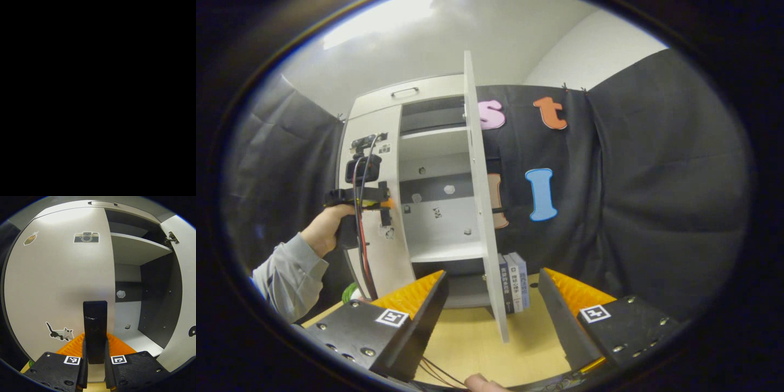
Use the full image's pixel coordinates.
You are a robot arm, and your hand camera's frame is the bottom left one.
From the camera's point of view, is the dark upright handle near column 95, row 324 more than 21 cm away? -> No
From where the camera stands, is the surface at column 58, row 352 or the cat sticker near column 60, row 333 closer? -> Looks like the surface at column 58, row 352.
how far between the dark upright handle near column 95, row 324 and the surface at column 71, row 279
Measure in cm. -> I'd say 9 cm.
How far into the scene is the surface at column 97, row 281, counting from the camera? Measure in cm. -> Estimated at 14 cm.
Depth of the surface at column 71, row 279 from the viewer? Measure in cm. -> That's 13 cm.
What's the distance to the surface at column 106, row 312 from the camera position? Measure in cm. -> Looks like 11 cm.
